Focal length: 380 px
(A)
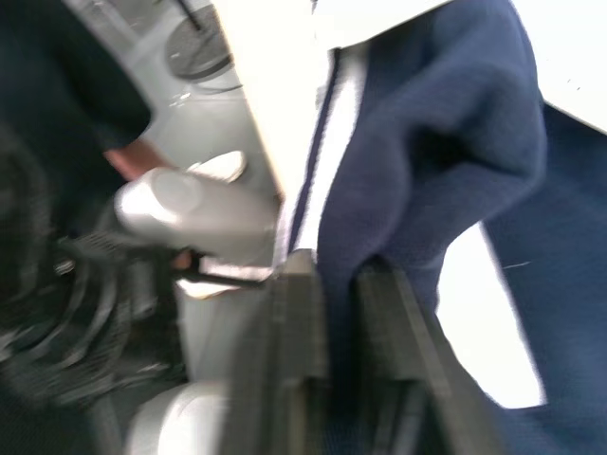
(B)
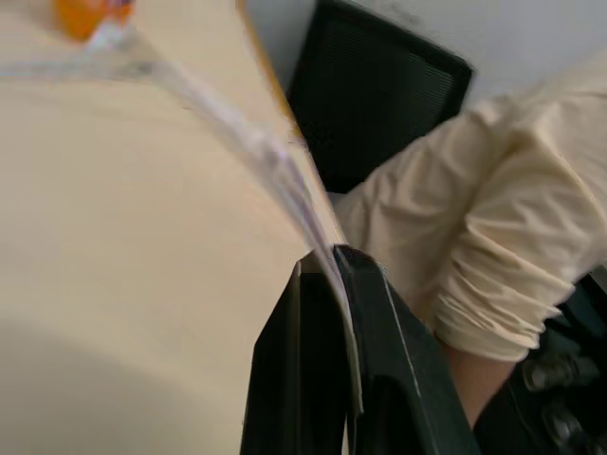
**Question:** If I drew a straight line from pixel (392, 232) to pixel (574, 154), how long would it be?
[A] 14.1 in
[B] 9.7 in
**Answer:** B

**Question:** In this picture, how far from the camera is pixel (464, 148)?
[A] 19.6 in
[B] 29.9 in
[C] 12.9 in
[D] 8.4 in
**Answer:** A

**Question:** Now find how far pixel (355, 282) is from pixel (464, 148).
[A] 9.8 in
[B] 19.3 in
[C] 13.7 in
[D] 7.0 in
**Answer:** B

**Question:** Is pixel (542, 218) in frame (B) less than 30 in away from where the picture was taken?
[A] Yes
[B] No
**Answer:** A

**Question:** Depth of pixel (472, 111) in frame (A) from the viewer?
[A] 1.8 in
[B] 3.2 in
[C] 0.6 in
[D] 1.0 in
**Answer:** B

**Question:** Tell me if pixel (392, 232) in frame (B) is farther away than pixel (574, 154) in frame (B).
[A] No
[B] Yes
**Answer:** B

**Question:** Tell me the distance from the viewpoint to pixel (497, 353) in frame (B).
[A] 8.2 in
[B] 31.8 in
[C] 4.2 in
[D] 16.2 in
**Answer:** D

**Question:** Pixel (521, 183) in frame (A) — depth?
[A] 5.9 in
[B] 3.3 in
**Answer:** B

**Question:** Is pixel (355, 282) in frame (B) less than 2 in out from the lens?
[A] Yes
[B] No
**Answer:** B

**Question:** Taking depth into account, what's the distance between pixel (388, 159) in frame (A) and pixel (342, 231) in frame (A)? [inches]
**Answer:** 0.7 in.

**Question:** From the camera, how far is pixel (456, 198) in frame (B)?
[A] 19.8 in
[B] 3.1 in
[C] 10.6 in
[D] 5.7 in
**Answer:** A

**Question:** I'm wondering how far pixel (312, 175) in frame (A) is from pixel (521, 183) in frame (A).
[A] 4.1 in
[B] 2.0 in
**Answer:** B

